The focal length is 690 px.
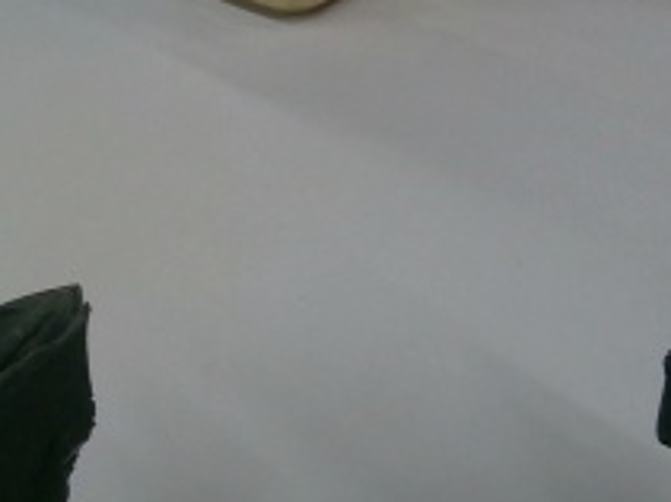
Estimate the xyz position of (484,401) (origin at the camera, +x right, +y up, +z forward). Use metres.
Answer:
(0.035, -0.035, 0.162)

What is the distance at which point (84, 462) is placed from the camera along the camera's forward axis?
15.1 cm

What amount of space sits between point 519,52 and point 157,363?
0.19 m

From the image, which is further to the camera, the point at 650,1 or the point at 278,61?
the point at 650,1

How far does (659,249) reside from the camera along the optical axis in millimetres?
198

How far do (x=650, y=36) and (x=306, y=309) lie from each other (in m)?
0.20

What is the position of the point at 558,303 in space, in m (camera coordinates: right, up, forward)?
(0.058, -0.014, 0.184)

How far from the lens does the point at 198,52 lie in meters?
0.28

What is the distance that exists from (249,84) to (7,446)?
0.699 ft

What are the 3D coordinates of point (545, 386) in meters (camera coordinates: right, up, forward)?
(0.050, -0.032, 0.165)

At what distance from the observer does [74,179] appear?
223mm

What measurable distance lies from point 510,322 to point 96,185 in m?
0.14

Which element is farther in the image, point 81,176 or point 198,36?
point 198,36

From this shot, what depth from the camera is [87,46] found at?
0.942 ft

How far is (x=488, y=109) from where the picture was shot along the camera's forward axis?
249mm

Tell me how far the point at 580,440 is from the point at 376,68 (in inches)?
6.53

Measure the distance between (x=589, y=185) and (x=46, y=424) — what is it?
0.609 ft

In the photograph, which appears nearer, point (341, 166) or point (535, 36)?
point (341, 166)

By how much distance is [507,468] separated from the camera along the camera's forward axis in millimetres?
149

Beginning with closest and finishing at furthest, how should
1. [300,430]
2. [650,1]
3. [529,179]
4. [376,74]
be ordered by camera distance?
1. [300,430]
2. [529,179]
3. [376,74]
4. [650,1]

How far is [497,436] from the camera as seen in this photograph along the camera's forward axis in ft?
0.51

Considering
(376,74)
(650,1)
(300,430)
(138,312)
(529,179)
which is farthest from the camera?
(650,1)

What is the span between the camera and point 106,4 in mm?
314
